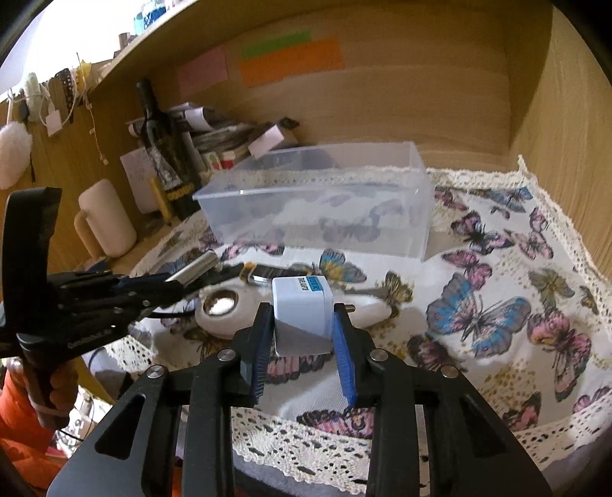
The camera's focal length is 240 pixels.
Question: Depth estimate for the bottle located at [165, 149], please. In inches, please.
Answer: Close to 13 in.

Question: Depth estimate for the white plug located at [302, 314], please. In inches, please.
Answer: Close to 4 in.

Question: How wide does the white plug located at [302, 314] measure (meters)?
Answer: Around 0.03 m across.

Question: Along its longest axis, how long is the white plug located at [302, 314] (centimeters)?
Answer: Maybe 4 cm.

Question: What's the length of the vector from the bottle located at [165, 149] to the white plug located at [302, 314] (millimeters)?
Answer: Close to 382 mm.

